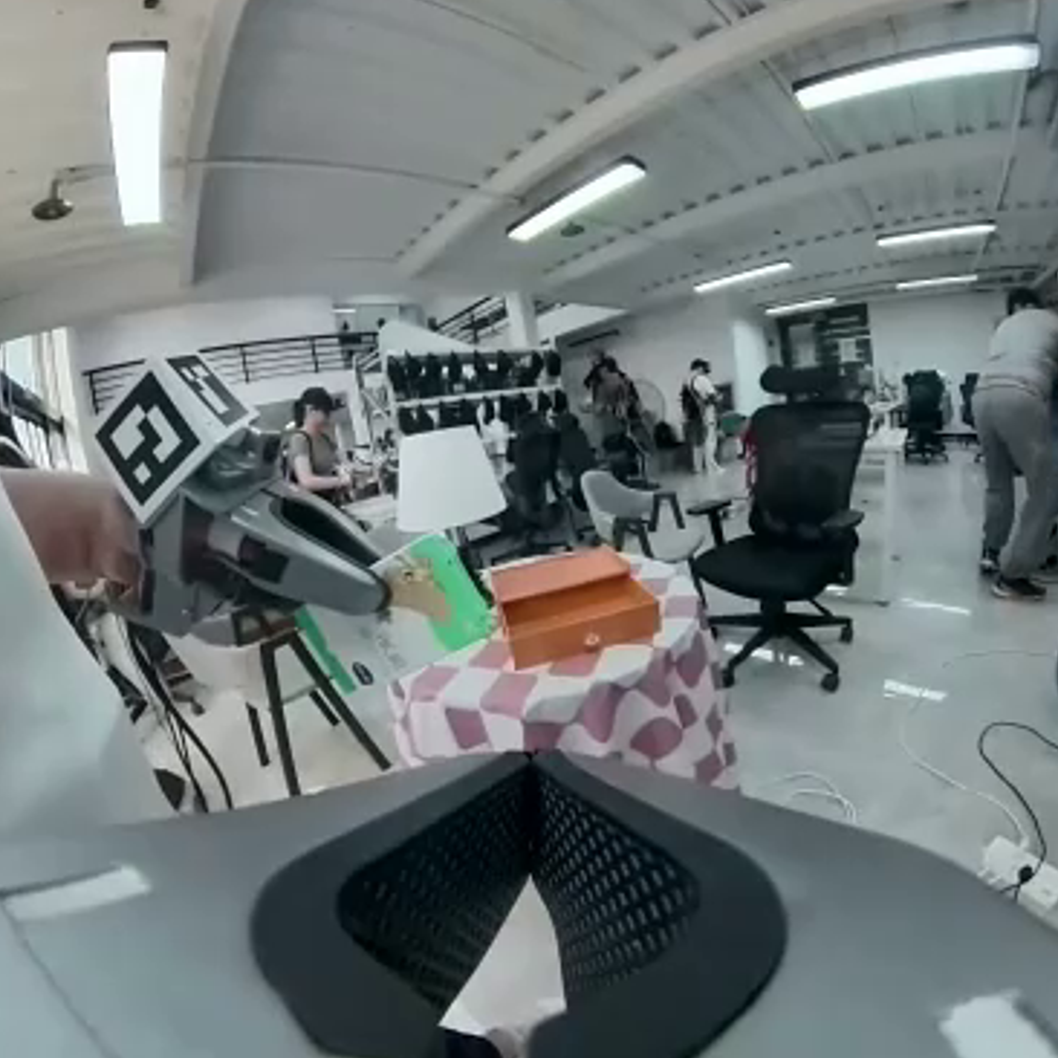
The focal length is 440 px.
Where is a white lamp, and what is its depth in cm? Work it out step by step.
Position in the image: (443, 478)
Edges: (401, 485), (493, 473)
Size in pixels = √((493 - 401)² + (485 - 473)²) = 93 px
True size ≈ 17.4 cm
Depth = focal length · true size / size in pixels = 440 · 17.4 / 93 = 82.3 cm
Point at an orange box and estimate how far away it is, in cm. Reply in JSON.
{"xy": [573, 602], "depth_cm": 76.2}
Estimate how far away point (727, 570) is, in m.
1.510
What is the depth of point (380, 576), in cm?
25.4
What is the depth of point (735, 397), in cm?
530.6
